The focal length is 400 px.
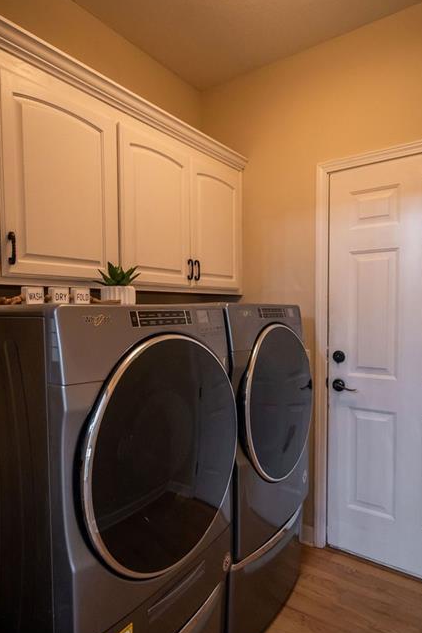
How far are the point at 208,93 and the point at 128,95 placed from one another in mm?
1148

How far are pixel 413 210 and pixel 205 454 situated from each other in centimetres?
156

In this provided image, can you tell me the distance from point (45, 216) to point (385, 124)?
168cm

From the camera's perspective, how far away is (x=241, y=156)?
2.44m

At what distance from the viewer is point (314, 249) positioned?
2.23 m

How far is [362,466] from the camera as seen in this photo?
2.08 m

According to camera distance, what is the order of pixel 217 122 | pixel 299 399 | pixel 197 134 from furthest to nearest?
1. pixel 217 122
2. pixel 197 134
3. pixel 299 399

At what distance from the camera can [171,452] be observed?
1.06 m

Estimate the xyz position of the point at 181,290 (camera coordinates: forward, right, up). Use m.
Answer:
(2.04, -0.15, 0.13)

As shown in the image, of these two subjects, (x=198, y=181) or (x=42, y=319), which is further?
(x=198, y=181)

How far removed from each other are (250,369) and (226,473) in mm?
373

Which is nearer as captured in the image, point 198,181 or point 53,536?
point 53,536

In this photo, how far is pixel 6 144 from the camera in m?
1.31

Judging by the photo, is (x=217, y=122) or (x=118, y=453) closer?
(x=118, y=453)

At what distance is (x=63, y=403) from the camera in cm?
84

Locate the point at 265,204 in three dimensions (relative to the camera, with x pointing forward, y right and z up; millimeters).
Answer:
(2420, 327, 663)

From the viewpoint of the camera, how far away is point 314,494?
2184 mm

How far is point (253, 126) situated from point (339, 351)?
1441 mm

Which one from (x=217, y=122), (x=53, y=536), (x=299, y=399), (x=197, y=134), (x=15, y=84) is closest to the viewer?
(x=53, y=536)

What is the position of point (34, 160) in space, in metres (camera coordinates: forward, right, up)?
(1.39, -0.60, 0.52)

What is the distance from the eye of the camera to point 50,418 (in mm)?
868

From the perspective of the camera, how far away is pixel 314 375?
222 cm

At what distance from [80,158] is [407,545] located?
7.65 feet
